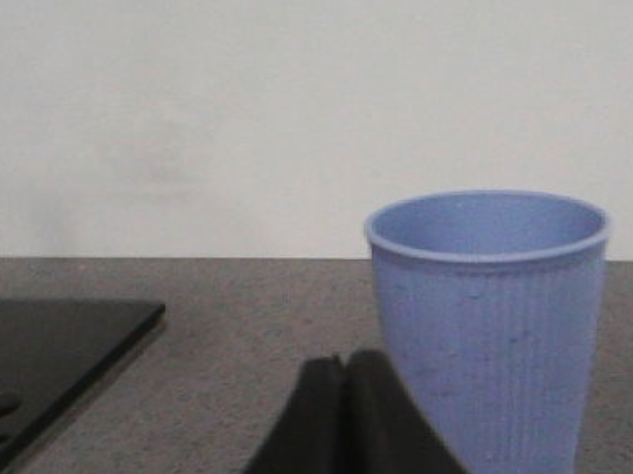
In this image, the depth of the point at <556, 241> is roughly 290 millimeters.
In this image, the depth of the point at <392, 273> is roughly 257 millimeters.
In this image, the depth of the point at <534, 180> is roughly 537 millimeters.
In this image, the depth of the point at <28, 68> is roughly 593 millimeters.
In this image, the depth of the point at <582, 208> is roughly 282 millimeters.
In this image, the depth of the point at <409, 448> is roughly 86 millimeters.
